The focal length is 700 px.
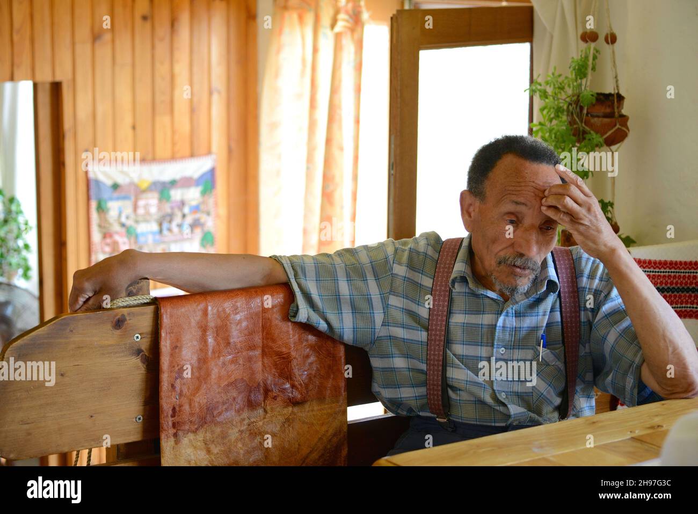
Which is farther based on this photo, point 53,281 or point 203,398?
point 53,281

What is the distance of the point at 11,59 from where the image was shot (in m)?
3.19

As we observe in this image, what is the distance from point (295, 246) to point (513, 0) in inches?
69.1

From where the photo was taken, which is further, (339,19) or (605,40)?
(339,19)

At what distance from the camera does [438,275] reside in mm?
1582

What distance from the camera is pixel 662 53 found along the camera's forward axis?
235 cm

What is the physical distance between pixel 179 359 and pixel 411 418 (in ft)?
1.99

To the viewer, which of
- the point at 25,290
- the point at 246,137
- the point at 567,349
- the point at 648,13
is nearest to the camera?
the point at 567,349

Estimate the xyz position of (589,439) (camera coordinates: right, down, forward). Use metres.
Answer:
(0.36, 0.27, 1.06)

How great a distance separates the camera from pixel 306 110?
3885 mm

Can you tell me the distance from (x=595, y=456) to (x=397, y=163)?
2.02m

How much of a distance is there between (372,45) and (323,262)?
2.58 meters

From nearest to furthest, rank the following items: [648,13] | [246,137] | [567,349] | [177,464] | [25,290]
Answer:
[177,464], [567,349], [648,13], [25,290], [246,137]

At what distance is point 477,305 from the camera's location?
1.58 meters

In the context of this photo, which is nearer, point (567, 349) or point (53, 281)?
point (567, 349)

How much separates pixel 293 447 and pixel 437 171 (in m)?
2.04

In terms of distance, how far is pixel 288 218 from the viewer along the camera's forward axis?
393cm

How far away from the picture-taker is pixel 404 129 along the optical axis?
114 inches

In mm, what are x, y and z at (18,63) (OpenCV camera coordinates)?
(-1511, -886, 3213)

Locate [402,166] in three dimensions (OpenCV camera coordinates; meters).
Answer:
(0.22, -0.37, 2.91)

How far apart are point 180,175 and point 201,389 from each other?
254 centimetres

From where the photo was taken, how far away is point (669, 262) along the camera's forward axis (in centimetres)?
201

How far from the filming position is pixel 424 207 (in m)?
3.35
